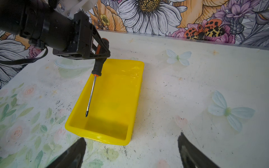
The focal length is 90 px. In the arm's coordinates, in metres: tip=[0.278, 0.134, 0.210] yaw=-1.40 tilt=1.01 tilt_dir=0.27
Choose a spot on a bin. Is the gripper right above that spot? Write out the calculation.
Bin: at (102, 136)
Where the gripper would land: (141, 146)
Gap right in the image ≈ -0.089 m
Gap up in the image ≈ 0.017 m
Image right, in the arm's axes = (cos(yaw), sin(yaw)) = (cos(-1.40), sin(-1.40)) = (0.170, -0.985)
Image up, in the arm's axes = (-sin(yaw), cos(yaw)) = (0.985, 0.170)
Move = gap right · image right + gap up · image up = -0.089 · (0.170, -0.985) + 0.017 · (0.985, 0.170) = (0.002, 0.091) m
Goal = tip + move = (0.278, 0.134) + (0.002, 0.091) = (0.280, 0.225) m
Length of the move = √(0.002² + 0.091²) = 0.091 m
Lined up (within 0.02 m)? 0.091 ≥ 0.02, so no
